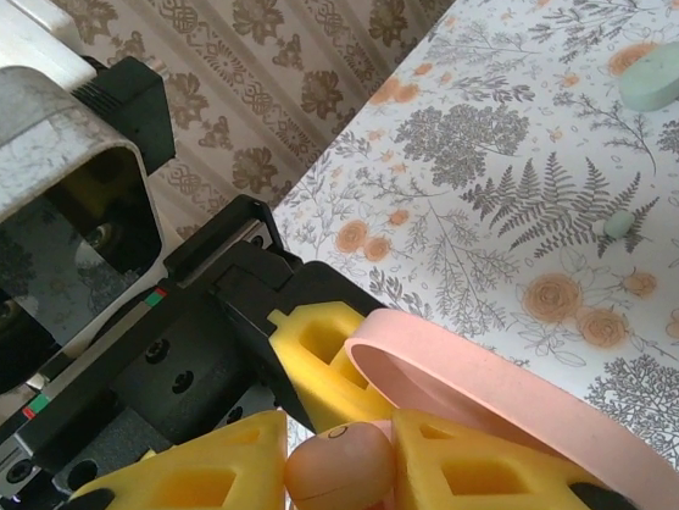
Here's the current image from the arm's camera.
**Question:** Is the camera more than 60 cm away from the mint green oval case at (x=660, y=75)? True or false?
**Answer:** false

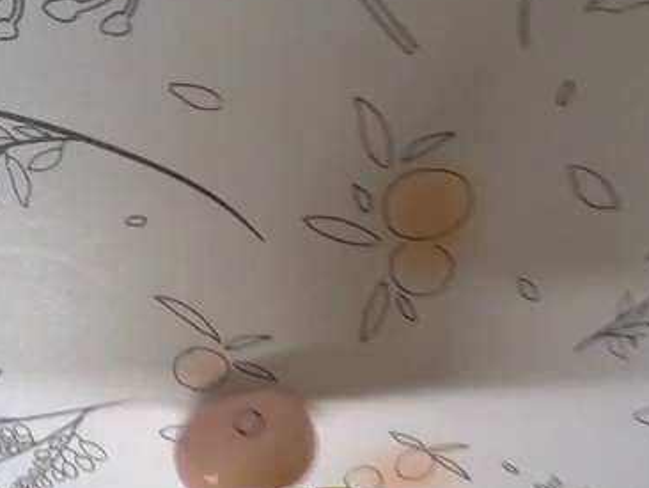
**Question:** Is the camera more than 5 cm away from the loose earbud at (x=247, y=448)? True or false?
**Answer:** true

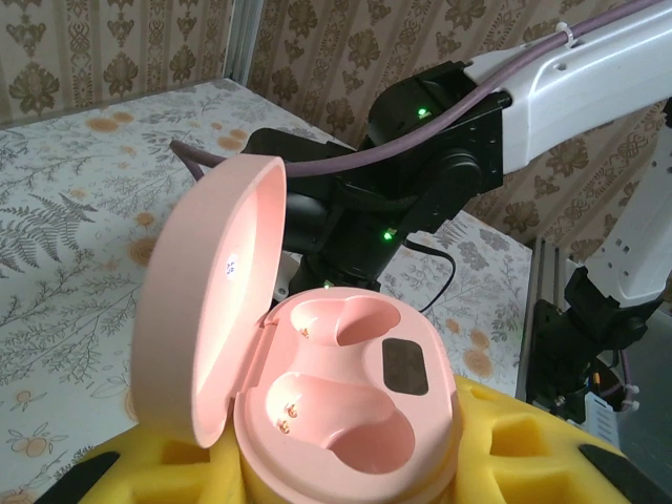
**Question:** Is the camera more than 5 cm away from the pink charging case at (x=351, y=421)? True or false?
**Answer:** true

